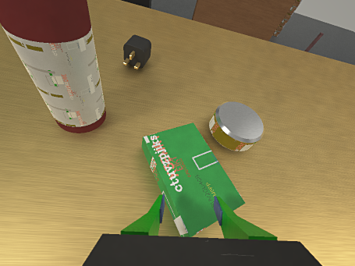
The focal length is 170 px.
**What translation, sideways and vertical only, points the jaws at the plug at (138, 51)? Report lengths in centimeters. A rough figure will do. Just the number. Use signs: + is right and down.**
(-9, -19)

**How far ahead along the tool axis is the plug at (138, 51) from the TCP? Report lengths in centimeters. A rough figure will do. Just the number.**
19

